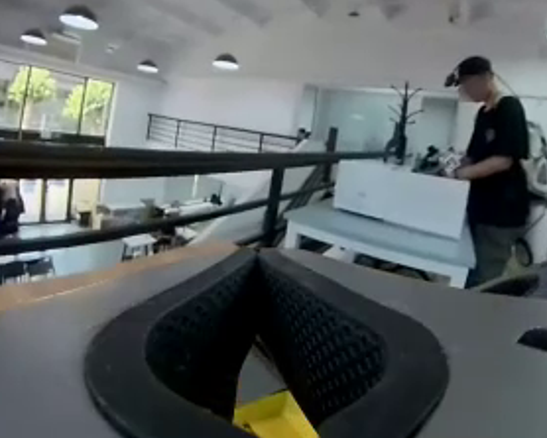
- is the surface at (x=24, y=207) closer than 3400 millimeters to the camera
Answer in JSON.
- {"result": false}
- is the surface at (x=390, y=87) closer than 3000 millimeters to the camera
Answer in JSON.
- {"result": false}
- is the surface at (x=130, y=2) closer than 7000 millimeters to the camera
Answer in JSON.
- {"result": true}
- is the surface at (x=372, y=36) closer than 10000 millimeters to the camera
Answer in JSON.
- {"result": true}
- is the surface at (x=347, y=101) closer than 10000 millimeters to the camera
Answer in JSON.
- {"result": true}
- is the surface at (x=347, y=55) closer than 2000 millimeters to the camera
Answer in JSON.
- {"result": false}
